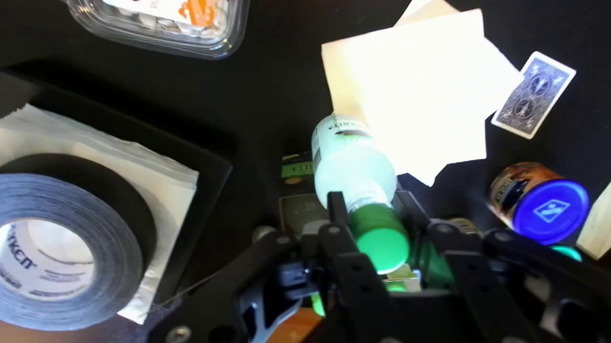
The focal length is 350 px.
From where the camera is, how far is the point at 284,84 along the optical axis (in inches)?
15.23

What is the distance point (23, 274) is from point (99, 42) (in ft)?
0.751

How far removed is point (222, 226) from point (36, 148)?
0.719ft

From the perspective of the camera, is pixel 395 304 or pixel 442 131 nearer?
pixel 395 304

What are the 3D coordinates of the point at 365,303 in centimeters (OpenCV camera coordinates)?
(1.4, 3.1, 8.2)

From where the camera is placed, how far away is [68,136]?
12.12 inches

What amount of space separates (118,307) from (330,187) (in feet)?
0.790

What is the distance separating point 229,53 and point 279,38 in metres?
0.063

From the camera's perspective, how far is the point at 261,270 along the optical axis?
102mm

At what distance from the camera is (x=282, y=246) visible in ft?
0.376

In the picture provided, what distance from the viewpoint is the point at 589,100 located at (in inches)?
16.74

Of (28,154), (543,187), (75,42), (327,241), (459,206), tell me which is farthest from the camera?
(459,206)

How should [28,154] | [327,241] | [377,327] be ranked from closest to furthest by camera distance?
[377,327]
[327,241]
[28,154]

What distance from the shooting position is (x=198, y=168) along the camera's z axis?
14.25 inches

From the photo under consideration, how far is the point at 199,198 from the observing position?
37.6 centimetres

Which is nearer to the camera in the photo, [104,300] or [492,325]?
[492,325]

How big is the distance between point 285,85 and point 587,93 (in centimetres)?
36.2

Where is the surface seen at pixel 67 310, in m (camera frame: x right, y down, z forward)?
(-0.207, 0.119, 0.304)

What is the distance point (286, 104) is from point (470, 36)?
214 millimetres

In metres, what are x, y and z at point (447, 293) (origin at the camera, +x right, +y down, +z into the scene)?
(0.039, 0.033, 0.097)

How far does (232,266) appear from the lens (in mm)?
104

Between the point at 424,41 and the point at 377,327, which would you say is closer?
the point at 377,327

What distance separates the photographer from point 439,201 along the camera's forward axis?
468 millimetres
